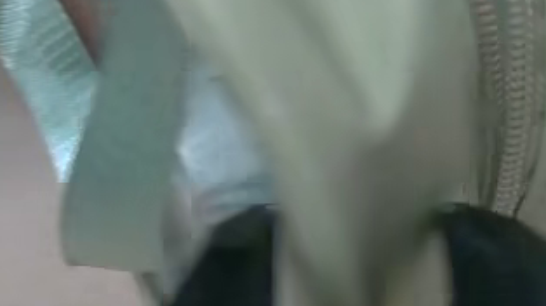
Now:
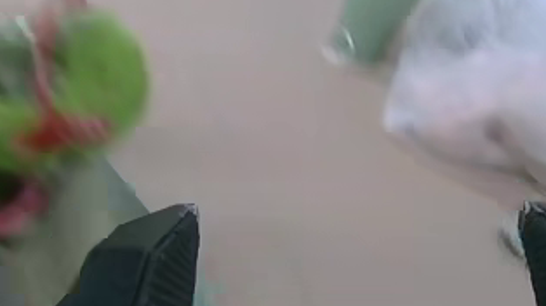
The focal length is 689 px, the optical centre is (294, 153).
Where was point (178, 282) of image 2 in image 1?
on the gripper
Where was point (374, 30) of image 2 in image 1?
out of view
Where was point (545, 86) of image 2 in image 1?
out of view
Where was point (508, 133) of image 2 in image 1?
out of view
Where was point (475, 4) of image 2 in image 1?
out of view
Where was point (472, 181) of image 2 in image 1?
out of view
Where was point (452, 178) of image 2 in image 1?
out of view
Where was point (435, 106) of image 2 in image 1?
out of view
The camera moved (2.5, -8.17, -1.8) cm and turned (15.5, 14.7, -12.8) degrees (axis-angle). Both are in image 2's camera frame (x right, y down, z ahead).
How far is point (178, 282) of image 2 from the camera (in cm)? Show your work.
Match in image 1: it moves with the camera, so can't triangulate
Estimated depth ~ 8.7 cm
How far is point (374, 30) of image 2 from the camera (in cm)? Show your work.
Match in image 1: out of view, so can't triangulate
Estimated depth ~ 65.2 cm
